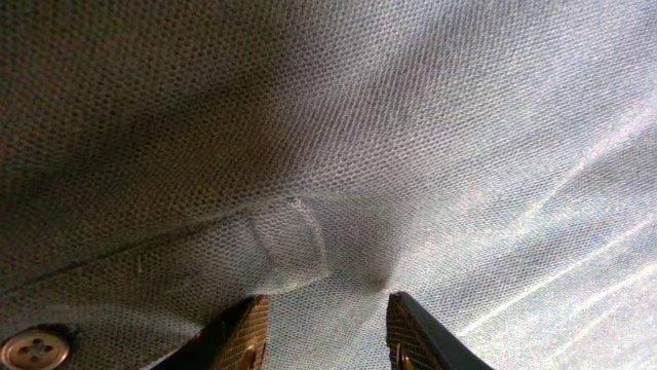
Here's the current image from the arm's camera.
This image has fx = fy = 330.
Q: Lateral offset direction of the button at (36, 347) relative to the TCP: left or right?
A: left
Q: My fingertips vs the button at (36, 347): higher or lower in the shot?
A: higher
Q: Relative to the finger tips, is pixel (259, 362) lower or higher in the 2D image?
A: lower
